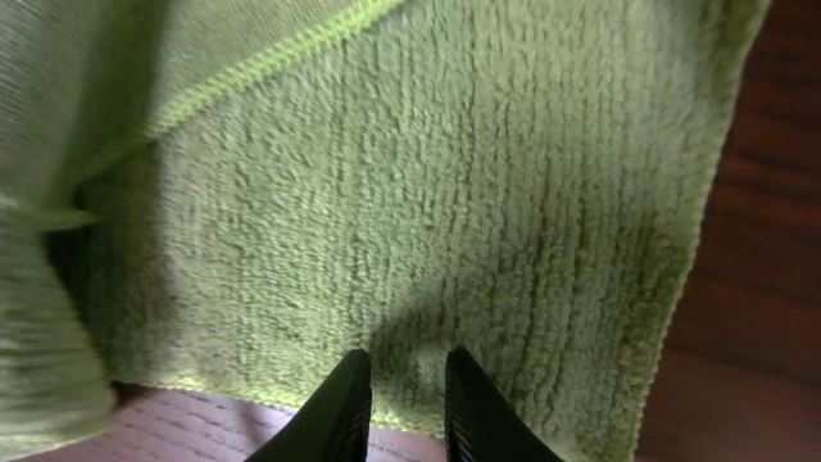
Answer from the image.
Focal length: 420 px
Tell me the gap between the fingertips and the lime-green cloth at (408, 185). Around 1.8 inches
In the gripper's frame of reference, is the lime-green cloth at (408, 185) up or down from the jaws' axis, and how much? Up by 1.6 inches
